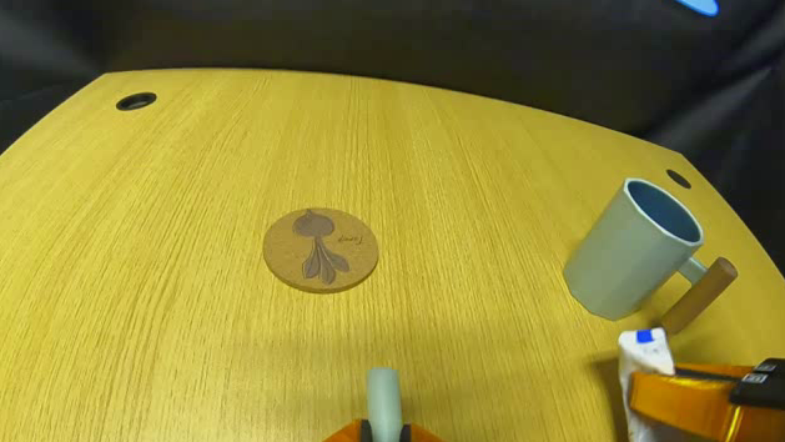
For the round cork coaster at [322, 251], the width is 8cm.
